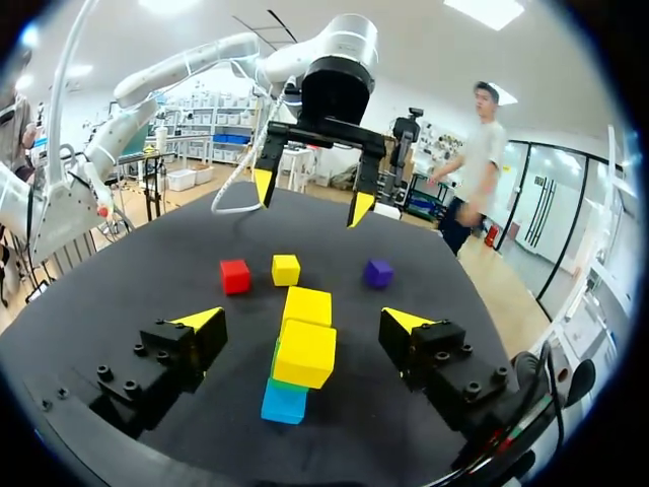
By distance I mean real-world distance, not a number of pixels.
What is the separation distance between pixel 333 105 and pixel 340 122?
1.00 inches

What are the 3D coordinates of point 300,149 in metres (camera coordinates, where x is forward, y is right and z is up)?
(2.465, -0.117, 1.049)

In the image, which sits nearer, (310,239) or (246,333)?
(246,333)

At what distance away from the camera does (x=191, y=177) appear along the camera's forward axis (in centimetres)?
269.4

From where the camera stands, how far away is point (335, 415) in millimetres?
133

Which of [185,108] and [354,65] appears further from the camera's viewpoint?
[185,108]

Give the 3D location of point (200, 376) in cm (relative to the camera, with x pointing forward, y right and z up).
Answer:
(6.2, -4.3, -5.5)

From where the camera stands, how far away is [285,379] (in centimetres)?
10.6

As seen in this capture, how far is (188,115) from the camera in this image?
2.758 meters

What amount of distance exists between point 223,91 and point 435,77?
4553 mm

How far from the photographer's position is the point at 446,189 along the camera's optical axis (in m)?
3.595

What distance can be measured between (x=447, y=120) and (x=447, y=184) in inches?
54.64

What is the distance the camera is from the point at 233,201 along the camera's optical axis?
1.644 ft

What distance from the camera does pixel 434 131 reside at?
11.414 ft

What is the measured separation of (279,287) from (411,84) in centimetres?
476.4

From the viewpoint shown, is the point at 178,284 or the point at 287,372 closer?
the point at 287,372

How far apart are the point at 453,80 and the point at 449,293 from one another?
5.015 meters

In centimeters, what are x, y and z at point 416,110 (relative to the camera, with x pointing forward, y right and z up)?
(195.7, 123.1, 146.3)

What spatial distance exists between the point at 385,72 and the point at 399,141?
8.185ft

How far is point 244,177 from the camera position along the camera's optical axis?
141.05 inches

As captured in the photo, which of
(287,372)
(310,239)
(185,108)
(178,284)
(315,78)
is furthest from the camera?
(185,108)

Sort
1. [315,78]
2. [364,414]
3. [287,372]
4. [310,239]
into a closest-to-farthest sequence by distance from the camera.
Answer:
[287,372], [364,414], [315,78], [310,239]

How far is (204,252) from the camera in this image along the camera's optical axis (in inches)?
11.92
